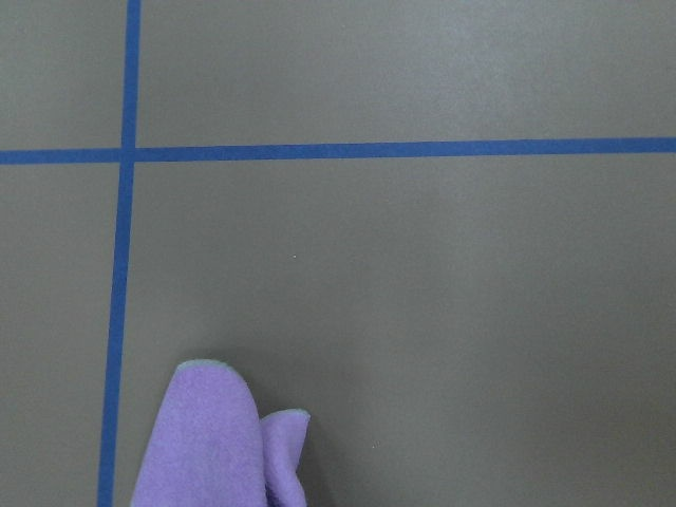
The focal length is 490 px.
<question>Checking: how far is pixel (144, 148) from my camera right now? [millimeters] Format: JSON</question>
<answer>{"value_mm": 333}</answer>
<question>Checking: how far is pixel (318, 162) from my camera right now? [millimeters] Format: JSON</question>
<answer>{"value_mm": 325}</answer>
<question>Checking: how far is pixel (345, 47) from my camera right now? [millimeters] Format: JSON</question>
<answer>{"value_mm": 333}</answer>
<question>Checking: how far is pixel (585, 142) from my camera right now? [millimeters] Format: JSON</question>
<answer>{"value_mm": 315}</answer>
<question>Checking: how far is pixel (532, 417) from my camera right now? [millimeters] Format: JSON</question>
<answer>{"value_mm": 297}</answer>
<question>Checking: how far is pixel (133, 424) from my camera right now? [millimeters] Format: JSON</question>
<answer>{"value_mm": 312}</answer>
